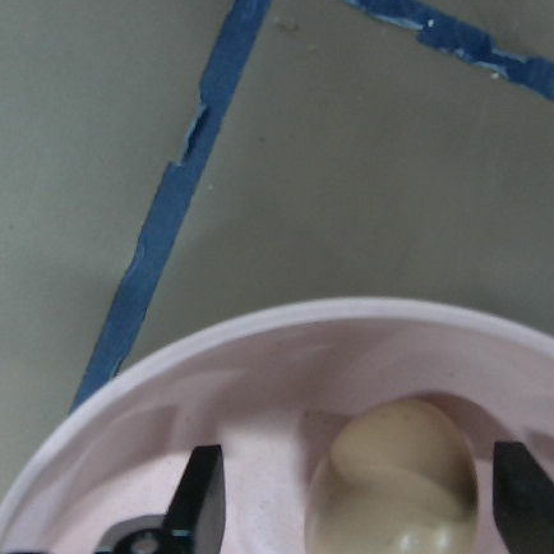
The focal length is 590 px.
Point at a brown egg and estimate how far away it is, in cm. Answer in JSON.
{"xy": [392, 494], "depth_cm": 15.2}
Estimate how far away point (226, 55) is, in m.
0.165
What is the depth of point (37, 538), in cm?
18.0
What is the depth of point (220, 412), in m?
0.178
